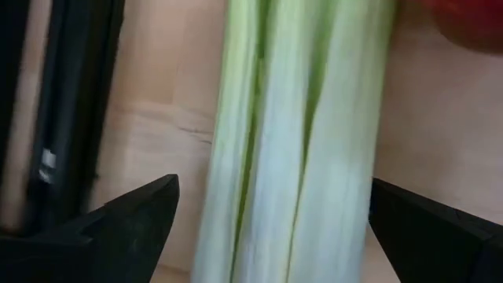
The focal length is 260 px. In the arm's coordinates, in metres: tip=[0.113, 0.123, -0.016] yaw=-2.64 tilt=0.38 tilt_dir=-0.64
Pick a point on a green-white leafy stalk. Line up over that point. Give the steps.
Green-white leafy stalk: at (299, 134)
Going straight down, the gripper lands at: (276, 188)
Error right in the picture ~ 0.009 m
Error up in the picture ~ 0.022 m
Picture right, in the arm's axes = (cos(yaw), sin(yaw)) = (cos(-2.64), sin(-2.64)) = (-0.877, -0.481)
Picture up, in the arm's axes = (-sin(yaw), cos(yaw)) = (0.481, -0.877)
Move = error right * picture right + error up * picture up = 0.009 * (-0.877, -0.481) + 0.022 * (0.481, -0.877) = (0.003, -0.024) m
New position = tip + move = (0.113, 0.123) + (0.003, -0.024) = (0.116, 0.099) m
Distance to move = sqrt(0.003**2 + (-0.024)**2) = 0.024 m
Already lined up (within 0.02 m)? 0.024 >= 0.02, so no
